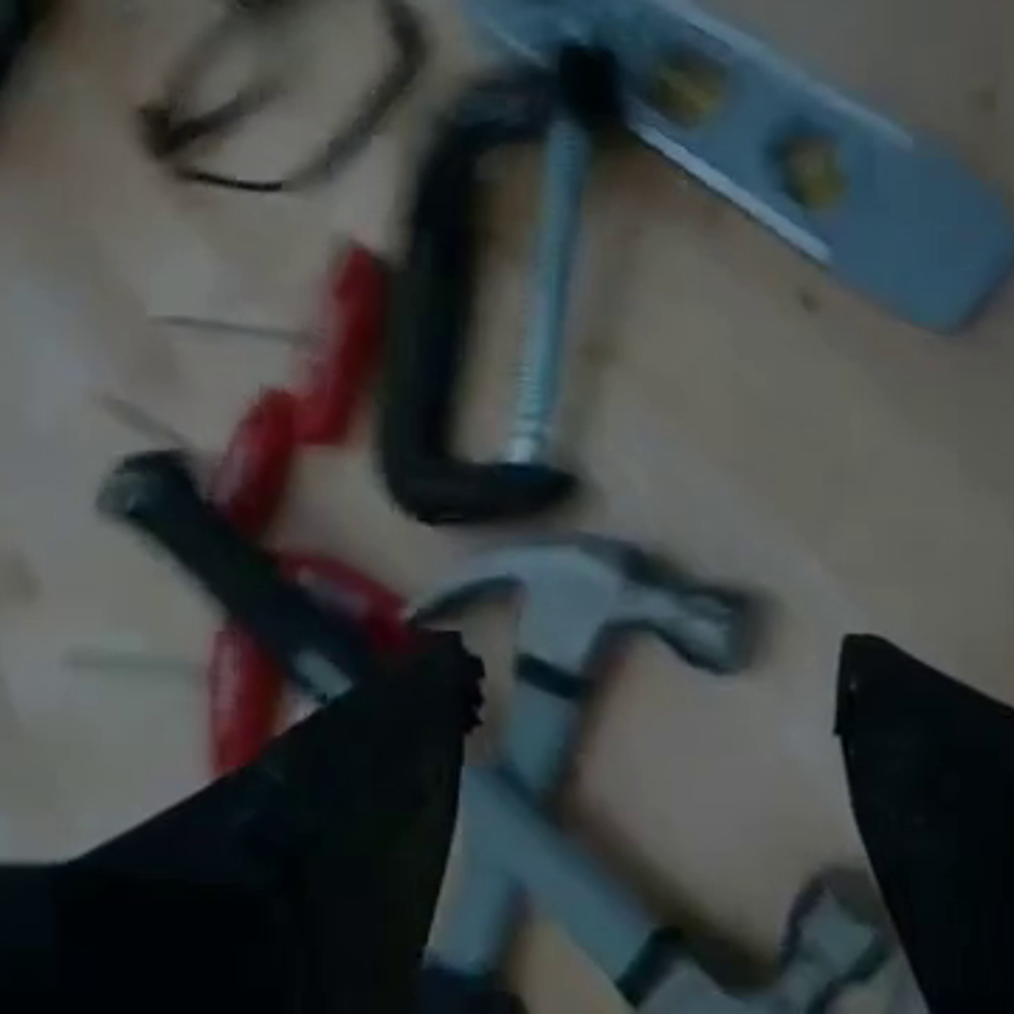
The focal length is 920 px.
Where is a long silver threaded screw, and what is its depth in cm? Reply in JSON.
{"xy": [567, 139], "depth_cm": 28.1}
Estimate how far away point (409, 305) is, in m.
0.314
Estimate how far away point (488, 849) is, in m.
0.263
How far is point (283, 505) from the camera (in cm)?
35.4
